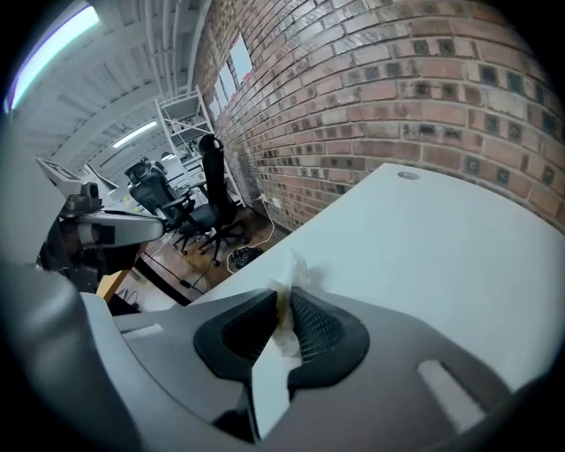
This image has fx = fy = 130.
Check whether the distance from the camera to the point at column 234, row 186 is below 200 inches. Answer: yes
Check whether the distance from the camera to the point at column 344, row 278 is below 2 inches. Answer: no
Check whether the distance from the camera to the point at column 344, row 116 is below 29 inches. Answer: yes
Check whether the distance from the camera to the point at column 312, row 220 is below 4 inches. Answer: no
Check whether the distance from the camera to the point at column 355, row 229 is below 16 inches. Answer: yes
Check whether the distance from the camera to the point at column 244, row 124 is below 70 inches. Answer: yes
